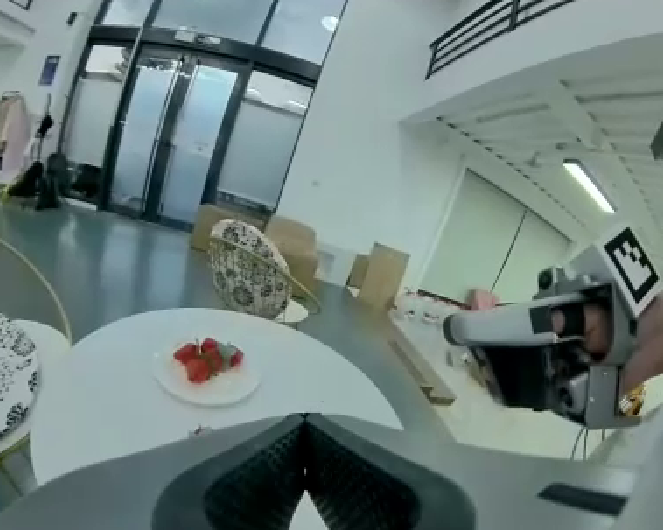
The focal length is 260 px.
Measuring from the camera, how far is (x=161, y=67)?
279.5 cm

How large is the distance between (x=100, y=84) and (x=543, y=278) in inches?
196.65

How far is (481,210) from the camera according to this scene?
4.164m

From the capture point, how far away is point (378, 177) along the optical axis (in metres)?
3.583

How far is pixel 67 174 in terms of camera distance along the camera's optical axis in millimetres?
2714

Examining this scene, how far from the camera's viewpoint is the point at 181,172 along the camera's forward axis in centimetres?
327.9

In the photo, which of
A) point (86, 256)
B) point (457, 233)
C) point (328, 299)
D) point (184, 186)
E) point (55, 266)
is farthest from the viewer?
point (457, 233)

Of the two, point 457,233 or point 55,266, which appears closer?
point 55,266

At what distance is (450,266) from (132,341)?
459.4 centimetres

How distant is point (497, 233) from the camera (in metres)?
4.361

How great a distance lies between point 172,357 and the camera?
317 millimetres

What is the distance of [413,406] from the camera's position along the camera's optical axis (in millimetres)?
1631

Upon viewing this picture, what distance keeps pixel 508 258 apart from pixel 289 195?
4.118 metres

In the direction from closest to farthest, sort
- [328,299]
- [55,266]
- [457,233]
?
[55,266], [328,299], [457,233]

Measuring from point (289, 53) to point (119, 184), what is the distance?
3027 mm

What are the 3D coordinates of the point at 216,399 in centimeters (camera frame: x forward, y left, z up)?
(28.3, 14.1, -16.7)

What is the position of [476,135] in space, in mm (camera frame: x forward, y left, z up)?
(3451, -2095, 1866)

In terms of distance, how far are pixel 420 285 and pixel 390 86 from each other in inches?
117.91

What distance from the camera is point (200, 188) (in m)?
3.389

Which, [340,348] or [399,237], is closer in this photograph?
[340,348]

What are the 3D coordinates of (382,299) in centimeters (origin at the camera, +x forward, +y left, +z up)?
(388.2, -75.5, -51.2)

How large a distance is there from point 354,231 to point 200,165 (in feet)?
7.685

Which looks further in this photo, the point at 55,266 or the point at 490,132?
the point at 490,132
